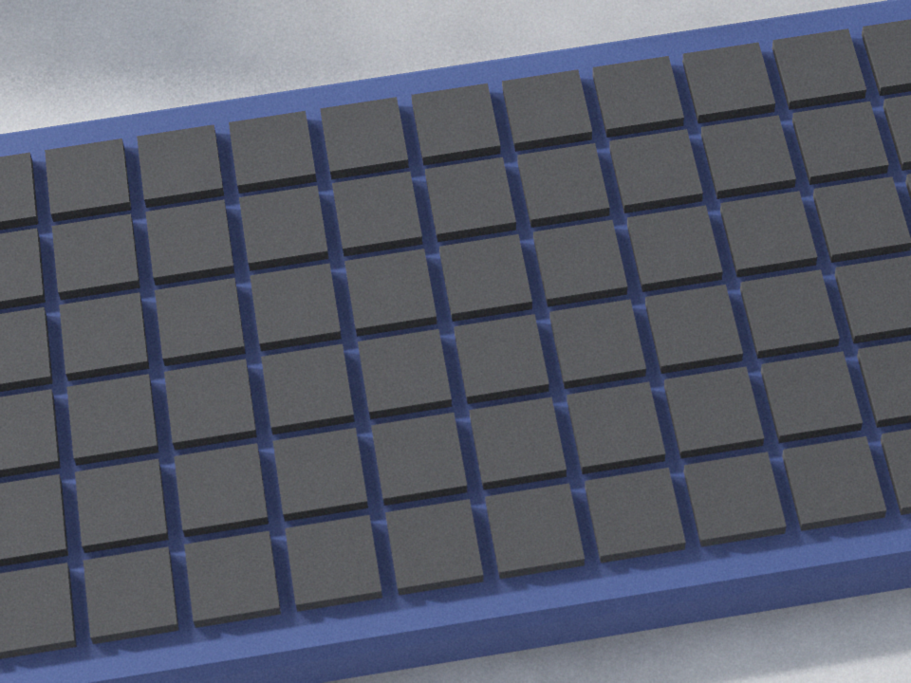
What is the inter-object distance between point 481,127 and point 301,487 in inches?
3.51

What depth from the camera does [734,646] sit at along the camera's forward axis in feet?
1.636

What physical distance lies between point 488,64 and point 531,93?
0.014 meters

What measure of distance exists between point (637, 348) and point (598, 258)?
2.2 centimetres

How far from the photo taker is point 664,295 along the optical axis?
51.9 cm

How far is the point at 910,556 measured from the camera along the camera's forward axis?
492 mm

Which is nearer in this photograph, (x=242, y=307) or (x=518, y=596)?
(x=518, y=596)

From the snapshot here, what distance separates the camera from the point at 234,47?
22.70 inches

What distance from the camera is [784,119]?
0.544 metres

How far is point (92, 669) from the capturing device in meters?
0.486

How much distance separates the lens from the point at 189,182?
21.18 inches

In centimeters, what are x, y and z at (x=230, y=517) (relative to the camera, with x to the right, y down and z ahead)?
(-4.2, 3.3, 49.8)

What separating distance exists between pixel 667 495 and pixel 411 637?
0.180ft

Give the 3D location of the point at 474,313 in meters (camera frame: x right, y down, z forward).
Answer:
(0.004, -0.005, 0.521)

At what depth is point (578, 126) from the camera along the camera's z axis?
541mm

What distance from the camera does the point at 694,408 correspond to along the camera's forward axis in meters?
0.506

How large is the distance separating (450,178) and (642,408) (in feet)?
0.215

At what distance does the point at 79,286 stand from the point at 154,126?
4.3 cm

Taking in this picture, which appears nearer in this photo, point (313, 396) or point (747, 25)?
point (313, 396)

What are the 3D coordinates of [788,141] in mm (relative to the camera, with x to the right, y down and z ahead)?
(68, -41, 541)
